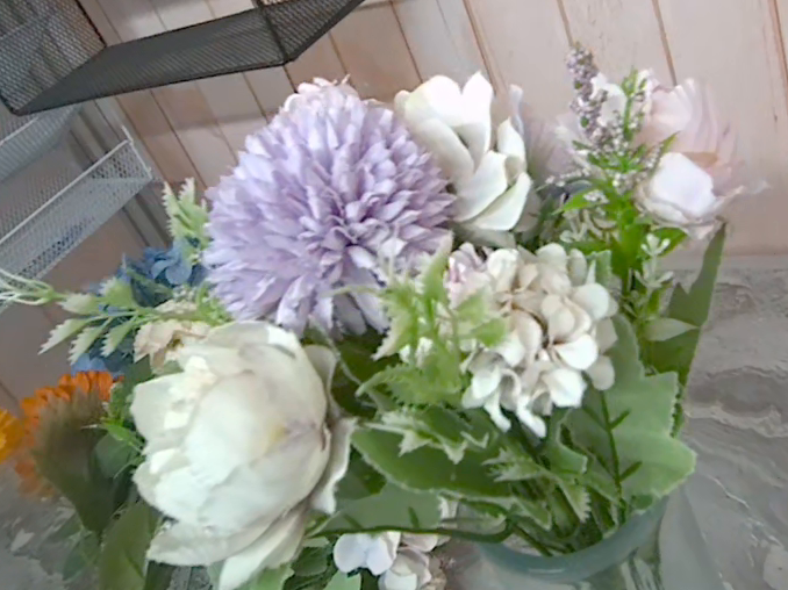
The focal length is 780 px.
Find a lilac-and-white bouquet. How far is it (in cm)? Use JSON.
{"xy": [401, 342], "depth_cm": 15.9}
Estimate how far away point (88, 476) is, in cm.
56.8
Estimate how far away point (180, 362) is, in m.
0.183
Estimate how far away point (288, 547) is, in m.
0.174
